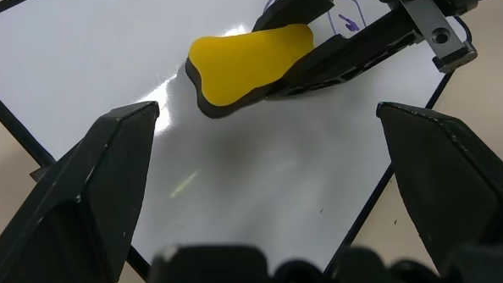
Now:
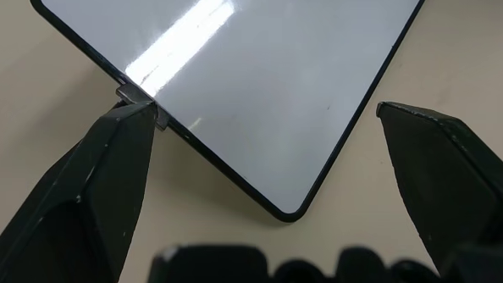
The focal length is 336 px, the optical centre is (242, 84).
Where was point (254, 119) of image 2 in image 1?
[220, 223]
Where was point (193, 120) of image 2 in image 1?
hidden
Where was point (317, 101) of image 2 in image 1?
[308, 200]
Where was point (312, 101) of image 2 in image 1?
[302, 200]
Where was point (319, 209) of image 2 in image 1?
out of view
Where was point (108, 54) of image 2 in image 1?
[31, 124]
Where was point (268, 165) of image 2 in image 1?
out of view
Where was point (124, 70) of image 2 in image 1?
[48, 147]
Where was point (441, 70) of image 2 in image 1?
hidden
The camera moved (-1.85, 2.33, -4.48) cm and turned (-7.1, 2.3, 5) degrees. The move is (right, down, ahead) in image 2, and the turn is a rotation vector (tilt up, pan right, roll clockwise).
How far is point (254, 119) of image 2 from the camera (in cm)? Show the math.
In image 1: (220, 223)
Lens distortion: small
Corrected for the turn = (220, 223) rotated by (7.1, -2.3, -5) degrees = (218, 179)
Shift in y = 179 − 119 = 60 px
Pixels from centre = 179 − 84 = 95 px
Depth = (focal length × move down − pixels from centre × move ahead) / shift = (336 × 2.33 − 95 × (-4.48)) / 60 = (782.88 − (-425.6)) / 60 = 1208.48 / 60 = 20.1 cm
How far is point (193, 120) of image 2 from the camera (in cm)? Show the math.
In image 1: hidden, so can't triangulate
Depth by eye ≈ 18.6 cm
